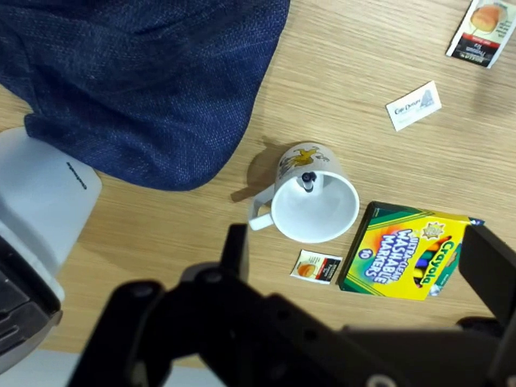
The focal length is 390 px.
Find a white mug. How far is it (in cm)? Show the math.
Pixel: (313, 196)
Edges: (296, 240), (321, 144)
Apparent size = √((321 − 296)² + (240 − 144)²) = 99 px
Actual size ≈ 11.7 cm
Depth = focal length × actual size / apparent size = 390 × 11.7 / 99 = 46.1 cm
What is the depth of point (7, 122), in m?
0.446
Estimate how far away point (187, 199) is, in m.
0.521
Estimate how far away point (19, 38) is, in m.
0.367
